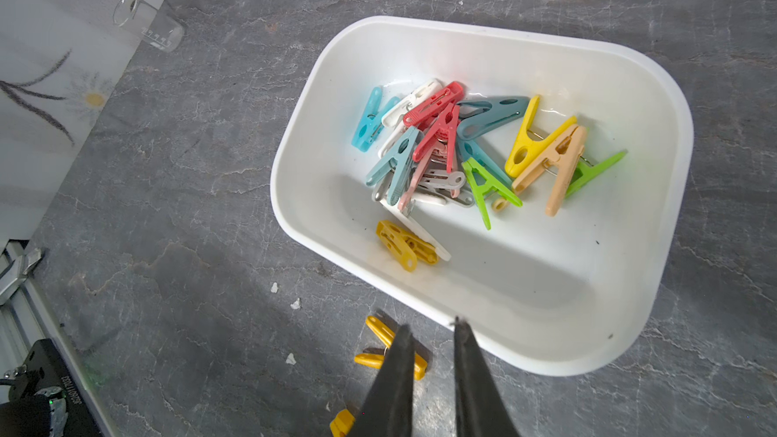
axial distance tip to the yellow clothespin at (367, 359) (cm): 7.9
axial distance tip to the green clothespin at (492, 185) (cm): 12.3
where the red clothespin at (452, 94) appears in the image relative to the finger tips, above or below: above
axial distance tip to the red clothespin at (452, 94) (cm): 18.4
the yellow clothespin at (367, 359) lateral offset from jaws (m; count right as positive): -0.046
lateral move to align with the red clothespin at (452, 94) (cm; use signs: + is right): +1.9
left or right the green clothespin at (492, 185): right
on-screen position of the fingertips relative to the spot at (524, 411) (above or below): above
